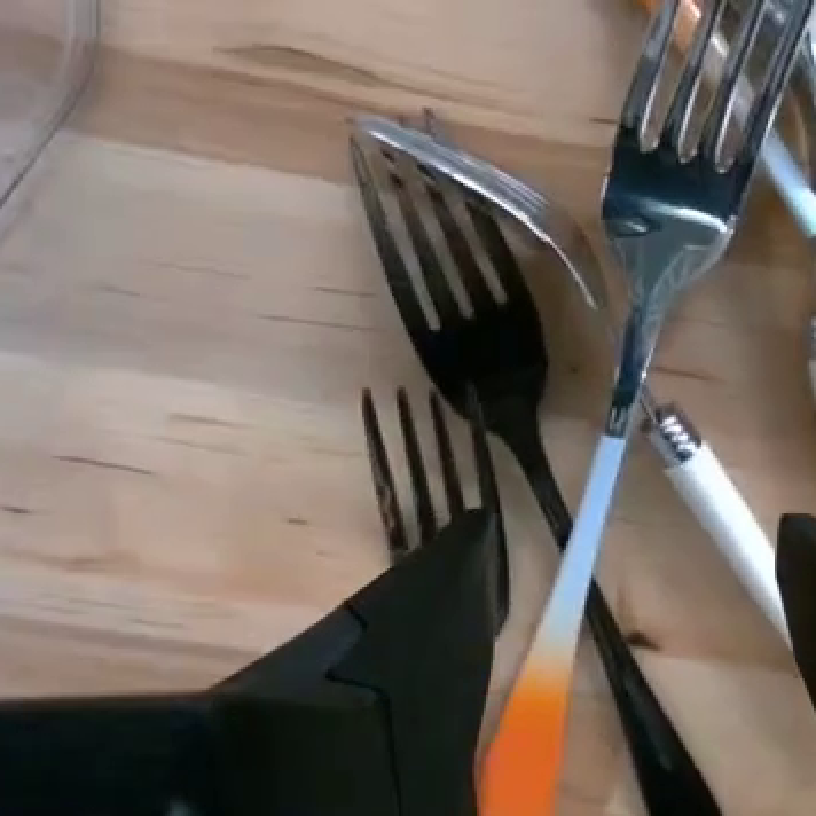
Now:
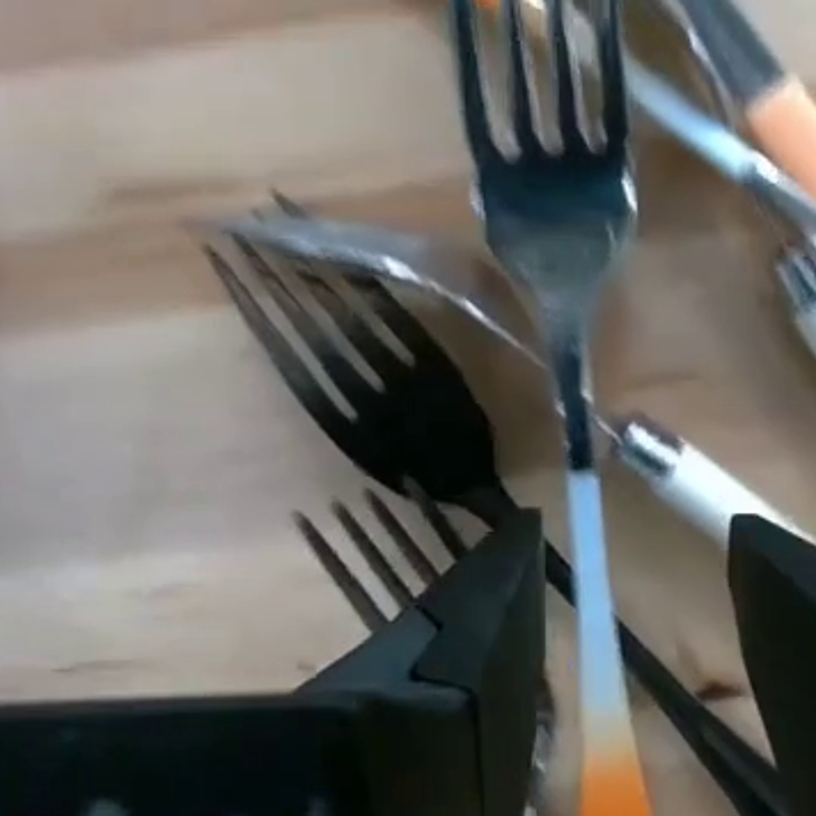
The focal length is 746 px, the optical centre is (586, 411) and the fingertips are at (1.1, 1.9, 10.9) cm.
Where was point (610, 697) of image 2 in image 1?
[565, 624]
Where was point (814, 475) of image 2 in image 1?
[783, 493]
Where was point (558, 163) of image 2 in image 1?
[685, 173]
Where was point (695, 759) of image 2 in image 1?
[610, 695]
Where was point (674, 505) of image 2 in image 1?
[678, 485]
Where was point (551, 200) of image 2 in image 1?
[667, 203]
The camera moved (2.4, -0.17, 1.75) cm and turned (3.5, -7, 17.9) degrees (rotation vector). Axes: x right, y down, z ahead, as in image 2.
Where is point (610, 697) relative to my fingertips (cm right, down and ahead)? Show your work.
In image 1: (565, 624)
Lens distortion: small
Without the rotation = (565, 624) rotated by (-3.5, 7, -17.9) degrees = (731, 657)
Parallax in x = 731 - 610 = 121 px
Pixels from centre = 731 - 586 = 145 px
Depth = (focal length * move right - pixels from centre * move ahead) / parallax = (746 * 2.4 - 145 * 1.75) / 121 = (1790.4 - 253.75) / 121 = 1536.65 / 121 = 12.7 cm
Right of the camera = (x - centre x) * depth / focal length = (610 - 586) * 12.7 / 746 = 0.4 cm
Down from the camera = (y - centre y) * depth / focal length = (697 - 411) * 12.7 / 746 = 4.9 cm
From the fingertips = (right, down, depth) - fingertips = (0.4, 4.9, 12.7) - (1.1, 1.9, 10.9) = (-0.7, 3.0, 1.8) cm
Between the fingers? no
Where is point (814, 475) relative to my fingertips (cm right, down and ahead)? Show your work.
In image 1: (783, 493)
Lens distortion: small
Without the rotation = (783, 493) rotated by (-3.5, 7, -17.9) degrees = (908, 461)
Parallax in x = 908 - 814 = 94 px
Pixels from centre = 908 - 586 = 322 px
Depth = (focal length * move right - pixels from centre * move ahead) / parallax = (746 * 2.4 - 322 * 1.75) / 94 = (1790.4 - 563.5) / 94 = 1226.9 / 94 = 13.1 cm
Right of the camera = (x - centre x) * depth / focal length = (814 - 586) * 13.1 / 746 = 4.0 cm
Down from the camera = (y - centre y) * depth / focal length = (475 - 411) * 13.1 / 746 = 1.1 cm
From the fingertips = (right, down, depth) - fingertips = (4.0, 1.1, 13.1) - (1.1, 1.9, 10.9) = (2.9, -0.8, 2.2) cm
Between the fingers? no
